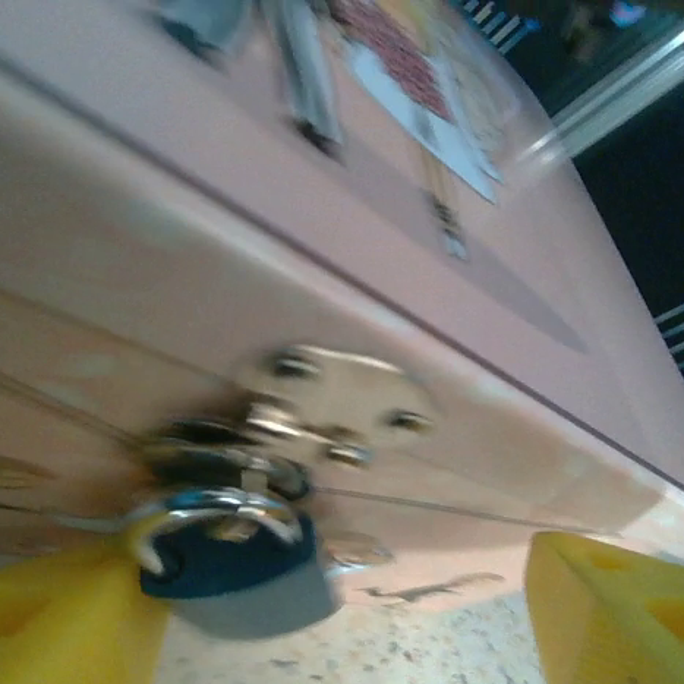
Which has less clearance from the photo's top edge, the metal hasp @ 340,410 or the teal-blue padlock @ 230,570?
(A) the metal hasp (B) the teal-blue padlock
A

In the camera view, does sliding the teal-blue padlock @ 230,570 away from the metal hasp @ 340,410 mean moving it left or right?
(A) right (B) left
B

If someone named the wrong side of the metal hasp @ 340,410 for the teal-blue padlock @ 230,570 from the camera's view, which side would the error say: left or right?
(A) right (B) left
A

